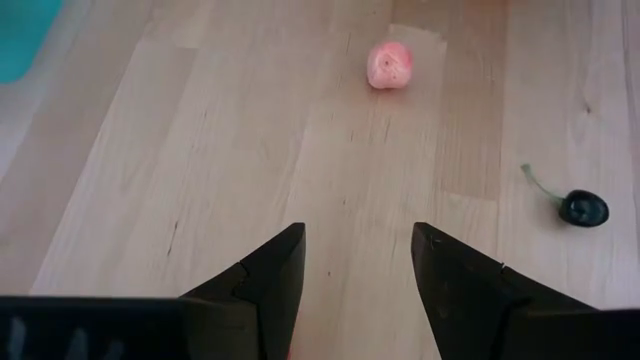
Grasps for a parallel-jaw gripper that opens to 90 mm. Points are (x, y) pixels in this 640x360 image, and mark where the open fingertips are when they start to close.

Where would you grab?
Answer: [[557, 177], [587, 245]]

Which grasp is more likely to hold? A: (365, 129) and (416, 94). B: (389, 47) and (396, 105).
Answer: B

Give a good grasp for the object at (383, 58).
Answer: [[351, 73], [420, 77]]

